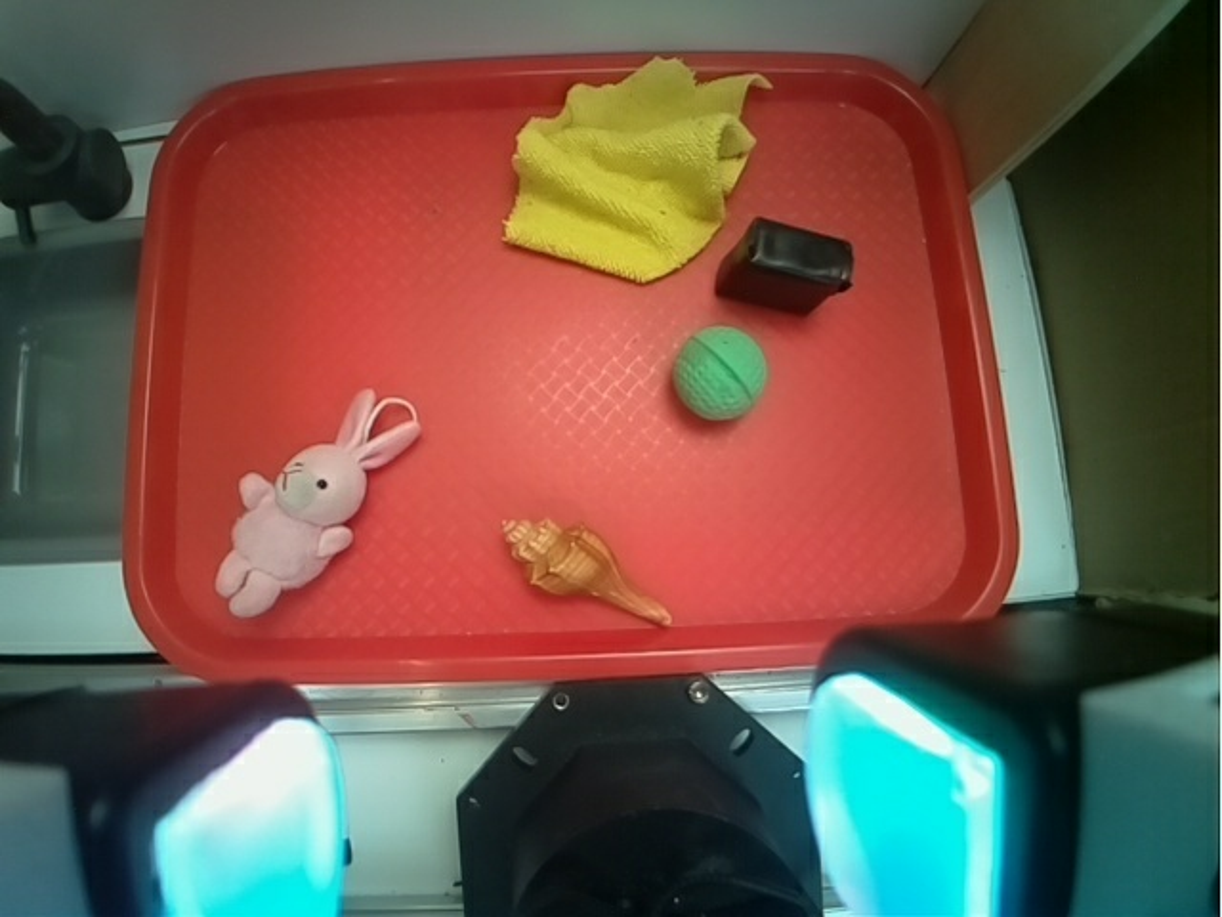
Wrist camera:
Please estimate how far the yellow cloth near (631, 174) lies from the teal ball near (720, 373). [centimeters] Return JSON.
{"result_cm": 11.4}
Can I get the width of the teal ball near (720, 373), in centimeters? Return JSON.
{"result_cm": 4.0}
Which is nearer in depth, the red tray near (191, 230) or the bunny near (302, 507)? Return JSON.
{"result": "bunny"}
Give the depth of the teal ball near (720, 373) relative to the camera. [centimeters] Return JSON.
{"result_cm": 27.2}
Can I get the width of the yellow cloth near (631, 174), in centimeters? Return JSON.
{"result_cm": 10.7}
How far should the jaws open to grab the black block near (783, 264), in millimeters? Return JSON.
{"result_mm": 39}
